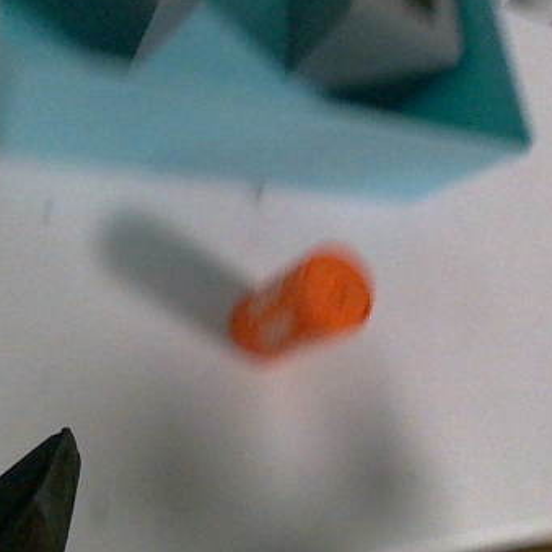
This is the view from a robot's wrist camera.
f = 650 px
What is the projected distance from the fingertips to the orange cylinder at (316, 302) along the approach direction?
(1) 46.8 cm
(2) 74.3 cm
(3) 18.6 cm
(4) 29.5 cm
3
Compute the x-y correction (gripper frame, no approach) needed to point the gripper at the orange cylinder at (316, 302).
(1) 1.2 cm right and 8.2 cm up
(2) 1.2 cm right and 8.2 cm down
2
